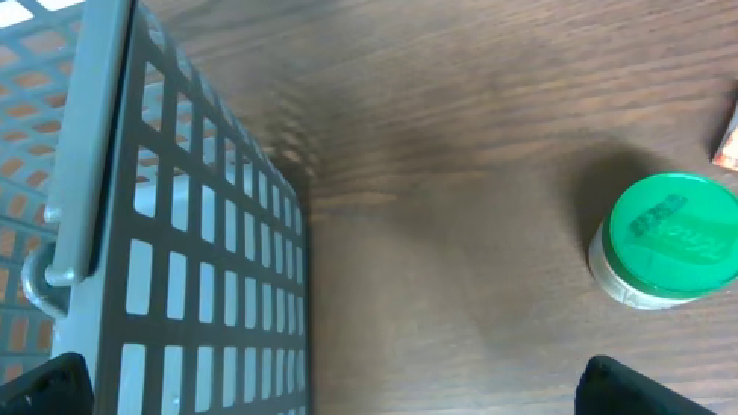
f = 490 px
1. Estimate how far from the lens the point at (x=135, y=265) is. (Unit: mm) Tell me briefly.
Close to 169 mm.
2. I want to know how far the jar near (x=673, y=238) is from the camera. (Unit: mm) Answer in a sentence.
I'd estimate 262 mm.
3. Compute the depth of the point at (x=503, y=294) in camera coordinates. (Unit: mm) Answer in a sentence.
It's roughly 359 mm from the lens.
